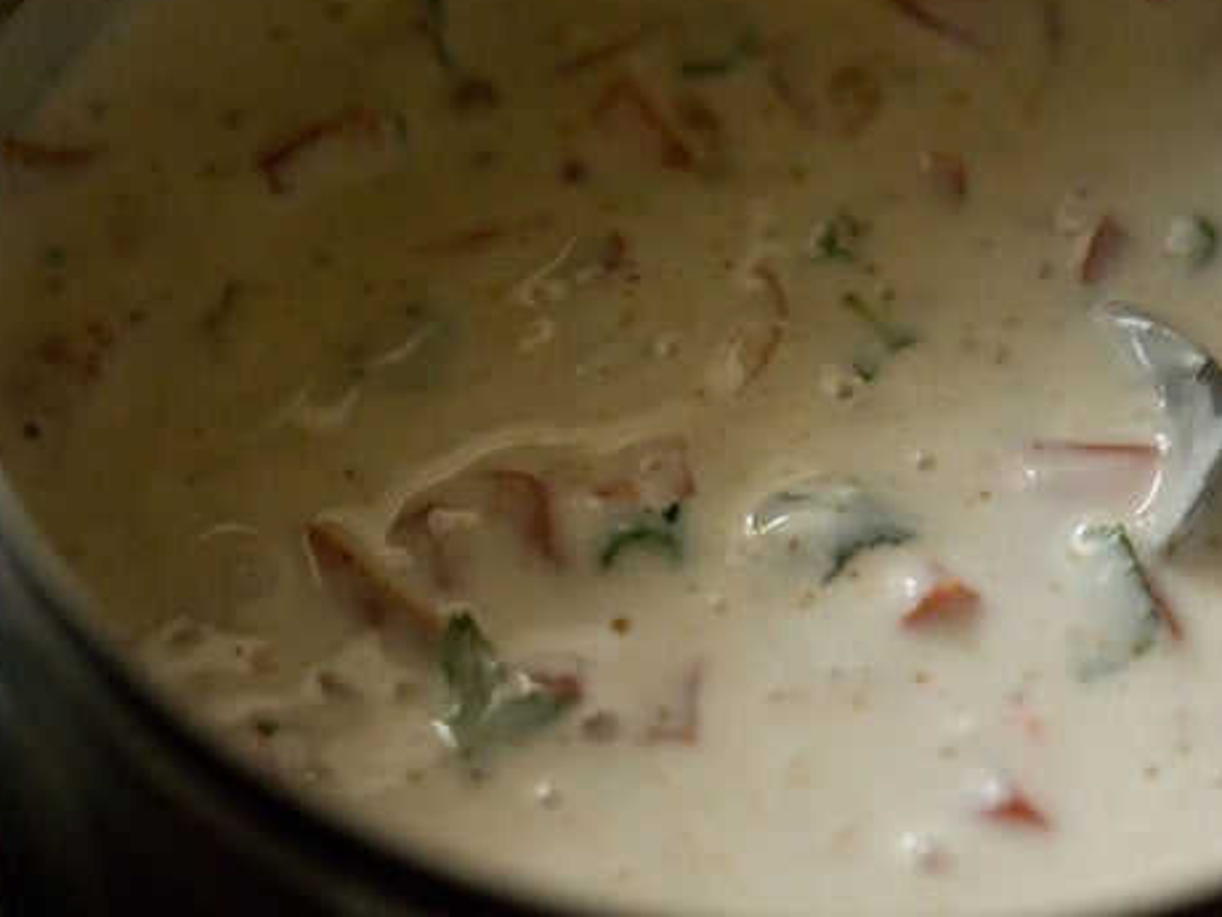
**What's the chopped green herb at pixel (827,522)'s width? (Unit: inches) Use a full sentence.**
The width of the chopped green herb at pixel (827,522) is 0.4 in.

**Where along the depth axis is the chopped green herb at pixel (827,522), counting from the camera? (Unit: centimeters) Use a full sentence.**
The distance between the lens and the chopped green herb at pixel (827,522) is 35.5 cm.

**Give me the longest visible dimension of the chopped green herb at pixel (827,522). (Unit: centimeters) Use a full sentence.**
The maximum extent of the chopped green herb at pixel (827,522) is roughly 1.6 cm.

